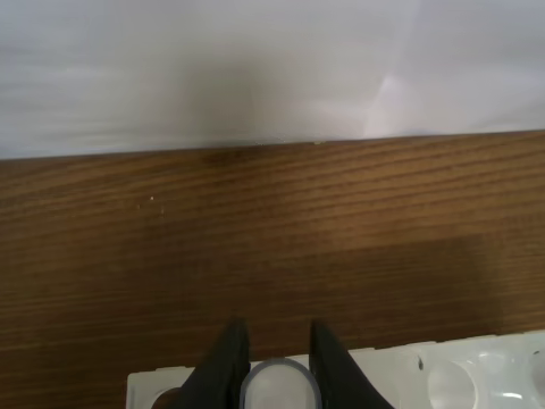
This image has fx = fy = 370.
Operator: Depth estimate for the spot at pixel column 483, row 303, please. Give it in centimetres.
Robot: Around 21.6 cm
Operator: Depth estimate for the spot at pixel column 429, row 76, please. Give it in centimetres.
Robot: Around 22.0 cm
Operator: Depth estimate for the spot at pixel column 91, row 389, please. Give it in centimetres.
Robot: Around 19.8 cm
Operator: Depth estimate for the spot at pixel column 99, row 90, please. Give it in centimetres.
Robot: Around 21.3 cm
